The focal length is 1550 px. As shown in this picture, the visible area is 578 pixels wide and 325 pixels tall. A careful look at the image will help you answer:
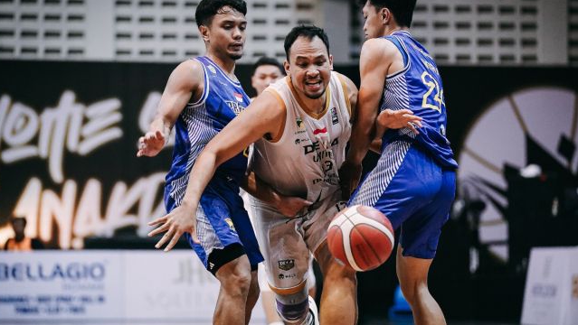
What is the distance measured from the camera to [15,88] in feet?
79.2

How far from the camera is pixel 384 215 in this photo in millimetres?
7465

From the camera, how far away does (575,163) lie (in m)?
24.7

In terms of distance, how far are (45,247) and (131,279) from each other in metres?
4.29

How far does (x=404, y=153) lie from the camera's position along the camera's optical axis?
7718 millimetres

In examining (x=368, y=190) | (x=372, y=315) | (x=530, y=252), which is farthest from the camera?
(x=372, y=315)

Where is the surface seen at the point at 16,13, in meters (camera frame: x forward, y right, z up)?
(24.98, -4.37, 2.39)

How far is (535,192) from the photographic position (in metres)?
20.7

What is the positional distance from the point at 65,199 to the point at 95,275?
4.22 metres

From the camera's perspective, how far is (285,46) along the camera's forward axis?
818 centimetres

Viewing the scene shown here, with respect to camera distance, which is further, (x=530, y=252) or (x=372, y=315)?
(x=372, y=315)

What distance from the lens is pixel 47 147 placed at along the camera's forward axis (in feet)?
79.4

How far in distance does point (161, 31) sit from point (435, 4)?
455 cm

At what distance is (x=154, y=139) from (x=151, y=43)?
59.0 ft

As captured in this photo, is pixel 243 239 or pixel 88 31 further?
pixel 88 31

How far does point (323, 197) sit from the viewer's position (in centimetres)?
850

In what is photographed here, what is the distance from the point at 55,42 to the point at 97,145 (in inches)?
77.1

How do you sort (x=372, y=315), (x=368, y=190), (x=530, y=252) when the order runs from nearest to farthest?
(x=368, y=190) → (x=530, y=252) → (x=372, y=315)

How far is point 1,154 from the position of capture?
24.0 meters

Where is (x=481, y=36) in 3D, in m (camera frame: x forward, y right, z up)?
(25.83, 3.21, 2.10)

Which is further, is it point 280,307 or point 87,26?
point 87,26

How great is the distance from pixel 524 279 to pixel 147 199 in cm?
675

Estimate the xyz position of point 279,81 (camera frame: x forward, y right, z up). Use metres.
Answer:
(8.08, -0.05, 0.42)
